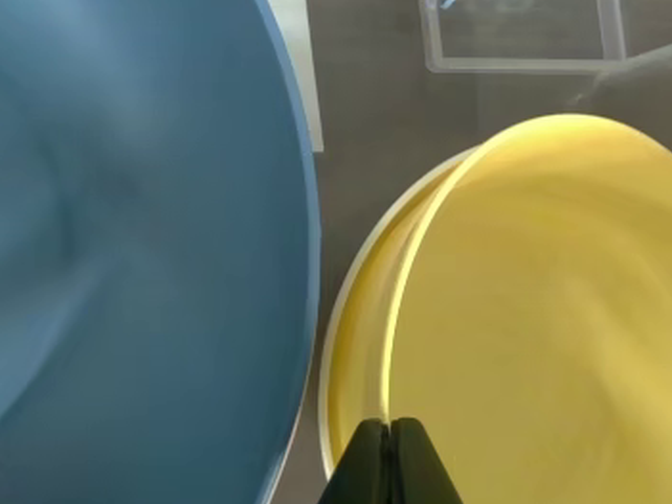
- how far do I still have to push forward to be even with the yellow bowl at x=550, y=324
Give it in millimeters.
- around 62 millimeters
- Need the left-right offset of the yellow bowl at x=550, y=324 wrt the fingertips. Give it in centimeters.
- 4.0 centimeters to the right
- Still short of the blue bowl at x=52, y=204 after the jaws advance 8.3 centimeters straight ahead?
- no
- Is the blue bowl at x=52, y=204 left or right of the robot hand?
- left
